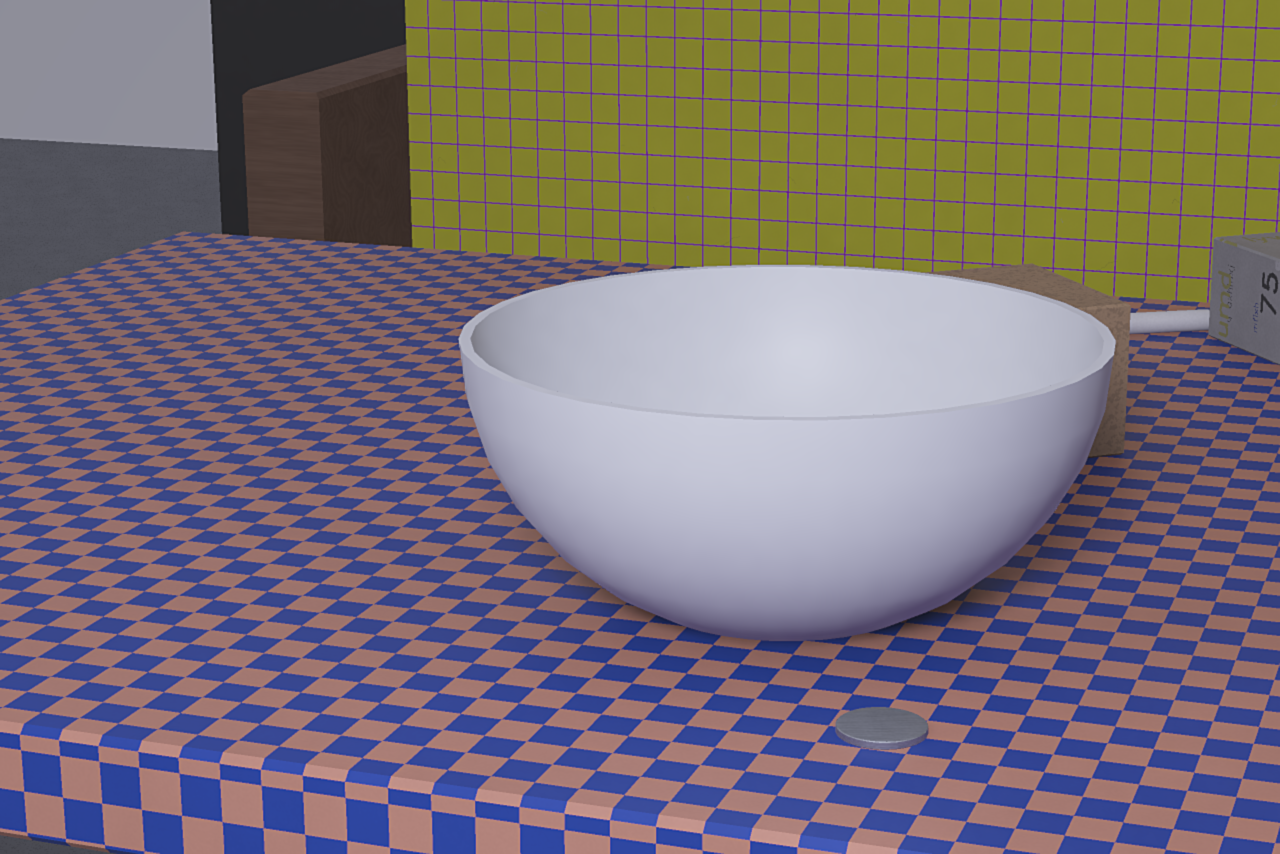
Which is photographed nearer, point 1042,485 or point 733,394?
point 1042,485

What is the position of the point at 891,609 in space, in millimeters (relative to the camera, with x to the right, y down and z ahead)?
(62, 45, 637)

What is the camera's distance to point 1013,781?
570 millimetres

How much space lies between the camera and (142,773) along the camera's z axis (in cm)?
59.5

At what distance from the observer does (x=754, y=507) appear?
601mm

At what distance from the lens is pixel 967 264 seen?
4.388 feet

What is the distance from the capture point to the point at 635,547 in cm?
62.2

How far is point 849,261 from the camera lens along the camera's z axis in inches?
53.50

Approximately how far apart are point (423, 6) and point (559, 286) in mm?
709

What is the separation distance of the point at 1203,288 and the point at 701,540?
0.75m

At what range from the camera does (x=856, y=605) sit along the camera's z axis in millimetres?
628

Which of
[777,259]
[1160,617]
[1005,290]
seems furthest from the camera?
[777,259]

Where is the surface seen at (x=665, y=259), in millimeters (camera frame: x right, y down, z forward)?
(14, -91, 1394)

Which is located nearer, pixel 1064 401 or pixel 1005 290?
pixel 1064 401

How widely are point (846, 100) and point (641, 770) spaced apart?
80.6cm

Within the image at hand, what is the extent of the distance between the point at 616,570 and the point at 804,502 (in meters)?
0.06

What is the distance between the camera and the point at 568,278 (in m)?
1.07
